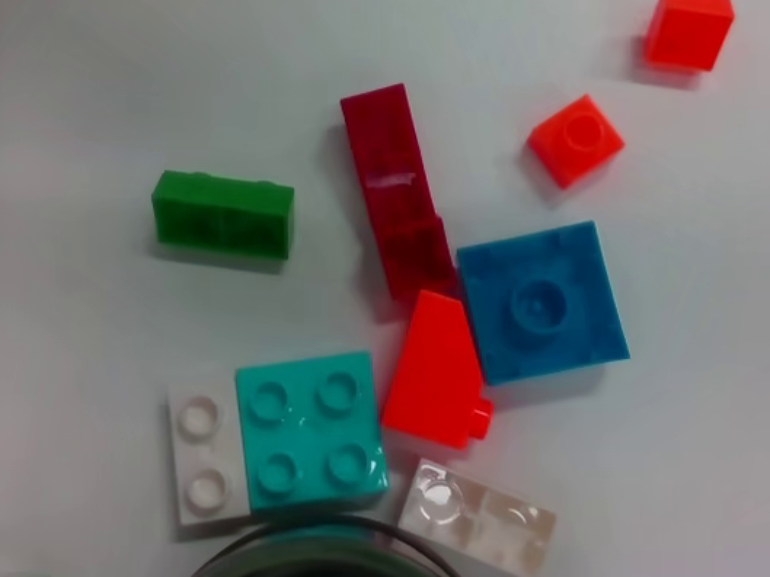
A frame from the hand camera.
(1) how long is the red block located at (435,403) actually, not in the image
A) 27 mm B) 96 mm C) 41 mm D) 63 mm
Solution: A
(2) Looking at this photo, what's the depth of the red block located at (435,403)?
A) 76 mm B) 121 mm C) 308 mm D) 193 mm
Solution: D
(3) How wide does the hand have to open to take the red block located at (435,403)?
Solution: 19 mm
